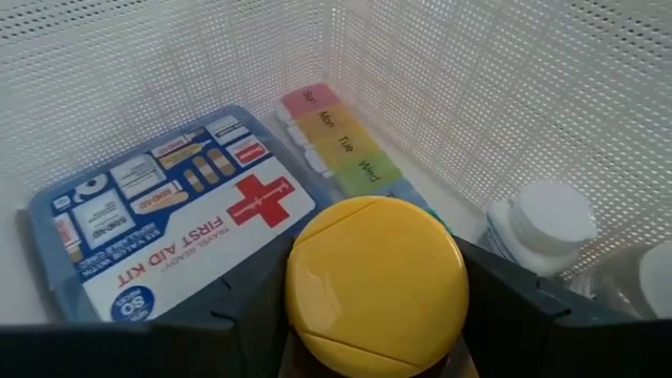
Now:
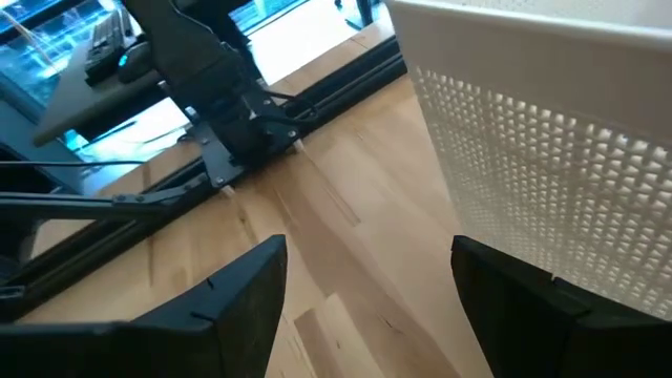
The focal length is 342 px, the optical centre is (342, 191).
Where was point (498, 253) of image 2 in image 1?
on the gripper
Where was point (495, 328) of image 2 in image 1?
on the gripper
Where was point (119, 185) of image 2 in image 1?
out of view
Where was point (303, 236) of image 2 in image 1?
out of view
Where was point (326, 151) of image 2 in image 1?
out of view
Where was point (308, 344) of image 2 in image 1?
out of view
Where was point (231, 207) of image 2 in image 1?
out of view
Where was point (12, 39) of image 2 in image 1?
out of view
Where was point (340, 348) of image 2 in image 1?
out of view
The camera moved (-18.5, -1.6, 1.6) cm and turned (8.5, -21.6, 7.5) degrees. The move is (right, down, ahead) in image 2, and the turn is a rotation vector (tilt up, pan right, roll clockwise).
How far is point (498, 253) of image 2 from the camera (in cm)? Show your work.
Same point in image 1: it moves with the camera, so can't triangulate
Depth by eye ≈ 9.0 cm
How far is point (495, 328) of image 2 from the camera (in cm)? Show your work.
Same point in image 1: it moves with the camera, so can't triangulate
Depth by eye ≈ 8.2 cm
